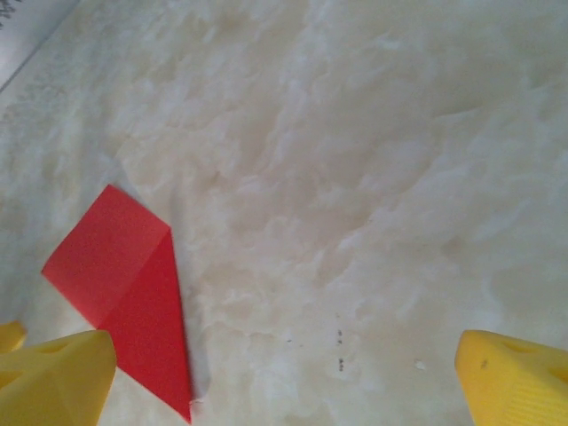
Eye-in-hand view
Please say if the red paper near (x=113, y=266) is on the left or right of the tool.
left
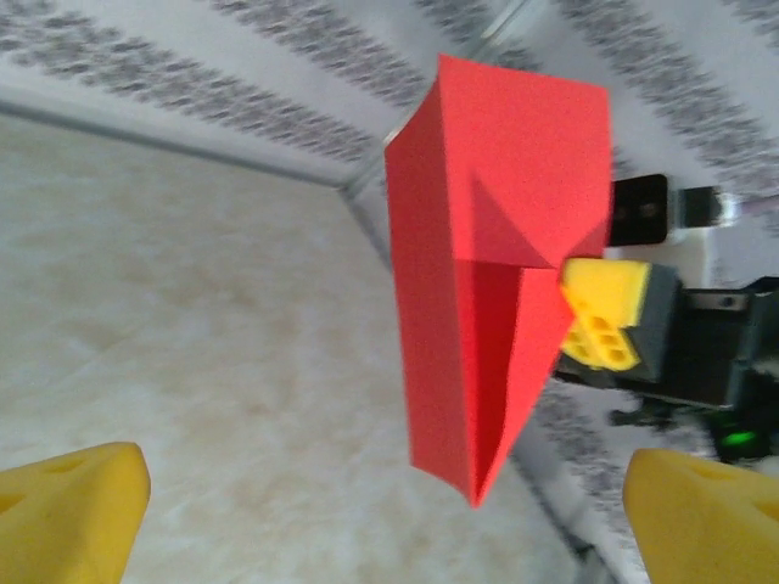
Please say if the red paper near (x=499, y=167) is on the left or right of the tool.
right
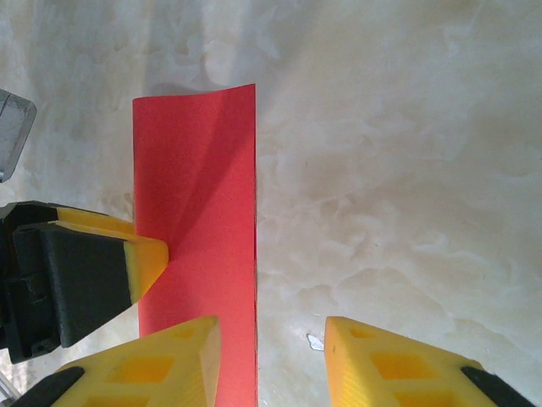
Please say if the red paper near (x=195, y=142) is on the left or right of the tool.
left
